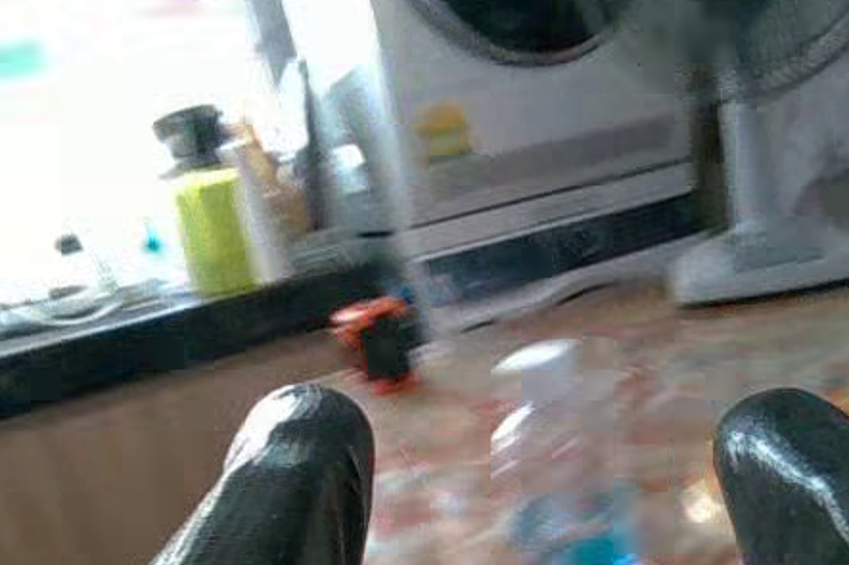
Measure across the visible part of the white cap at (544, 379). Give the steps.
Real size ≈ 2.3 cm
Edges: (533, 345), (551, 400)
Apparent size = √((551 - 533)² + (400 - 345)²) = 58 px
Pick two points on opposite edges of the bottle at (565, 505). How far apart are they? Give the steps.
Real size ≈ 5.1 cm
Edges: (510, 518), (631, 490)
Apparent size = √((631 - 510)² + (518 - 490)²) = 124 px
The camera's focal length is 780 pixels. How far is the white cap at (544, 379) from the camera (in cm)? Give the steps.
Distance from the camera = focal length · real size / apparent size = 780 · 2.3 / 58 = 30.9 cm
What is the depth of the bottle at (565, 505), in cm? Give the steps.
Distance from the camera = focal length · real size / apparent size = 780 · 5.1 / 124 = 32.1 cm
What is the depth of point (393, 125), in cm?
118.5
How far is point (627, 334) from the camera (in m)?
0.86
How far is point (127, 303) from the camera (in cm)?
157.6
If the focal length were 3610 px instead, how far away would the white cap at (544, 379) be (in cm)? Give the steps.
Distance from the camera = focal length · real size / apparent size = 3610 · 2.3 / 58 = 143.2 cm
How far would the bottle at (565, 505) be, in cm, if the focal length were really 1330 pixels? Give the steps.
Distance from the camera = focal length · real size / apparent size = 1330 · 5.1 / 124 = 54.7 cm
